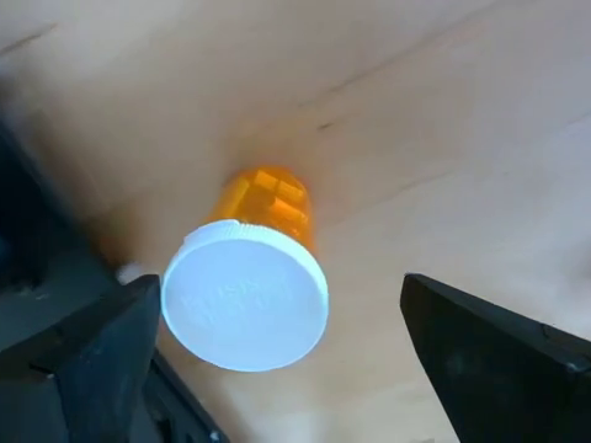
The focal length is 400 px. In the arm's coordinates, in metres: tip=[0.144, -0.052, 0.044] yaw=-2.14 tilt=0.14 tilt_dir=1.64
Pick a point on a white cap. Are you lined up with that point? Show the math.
White cap: at (244, 288)
Where the gripper would land: (278, 294)
Gap right in the picture ≈ -0.008 m
Gap up in the picture ≈ 0.009 m
Picture right, in the arm's axes = (cos(yaw), sin(yaw)) = (cos(-2.14), sin(-2.14)) = (-0.539, -0.842)
Picture up, in the arm's axes = (-sin(yaw), cos(yaw)) = (0.842, -0.539)
Move = gap right × picture right + gap up × picture up = -0.008 × (-0.539, -0.842) + 0.009 × (0.842, -0.539) = (0.012, 0.002) m
Target = tip + move = (0.144, -0.052) + (0.012, 0.002) = (0.156, -0.050) m
Distance to move = √(0.012² + 0.002²) = 0.012 m
Lined up (within 0.02 m)? 0.012 < 0.02, so yes
